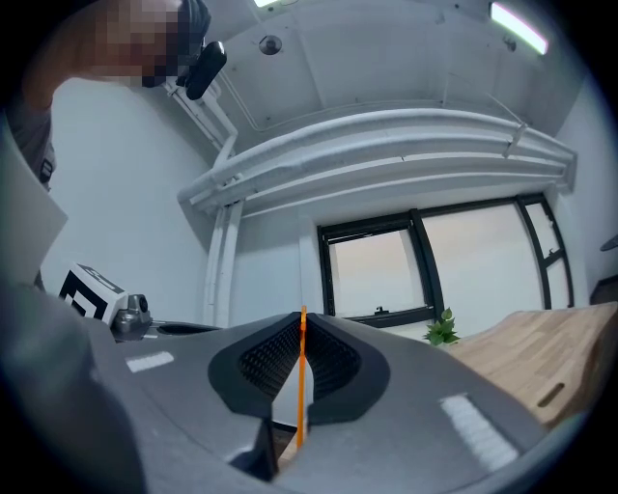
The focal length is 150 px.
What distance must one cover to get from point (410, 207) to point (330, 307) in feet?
3.60

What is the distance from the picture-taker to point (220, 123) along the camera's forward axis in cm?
113.8

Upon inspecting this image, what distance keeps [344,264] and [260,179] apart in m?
0.97

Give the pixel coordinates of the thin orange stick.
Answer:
(301, 381)

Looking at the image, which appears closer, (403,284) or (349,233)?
(403,284)

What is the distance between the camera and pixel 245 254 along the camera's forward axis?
123.9cm

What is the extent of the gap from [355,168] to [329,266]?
0.83m

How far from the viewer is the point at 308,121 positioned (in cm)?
143.4

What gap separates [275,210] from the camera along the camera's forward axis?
4.275ft

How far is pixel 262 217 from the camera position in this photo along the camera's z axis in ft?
4.36

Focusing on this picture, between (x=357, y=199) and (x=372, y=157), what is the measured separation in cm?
32.8

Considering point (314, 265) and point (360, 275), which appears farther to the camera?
point (360, 275)

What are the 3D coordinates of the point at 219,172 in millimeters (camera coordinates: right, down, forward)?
(-646, -525, 899)

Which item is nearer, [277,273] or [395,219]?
[277,273]

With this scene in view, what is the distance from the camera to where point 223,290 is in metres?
0.94

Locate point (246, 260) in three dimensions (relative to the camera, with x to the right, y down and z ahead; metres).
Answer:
(-0.542, 0.144, 1.212)

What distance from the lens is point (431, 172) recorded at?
93.9 centimetres

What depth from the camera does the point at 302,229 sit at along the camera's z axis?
3.723 ft
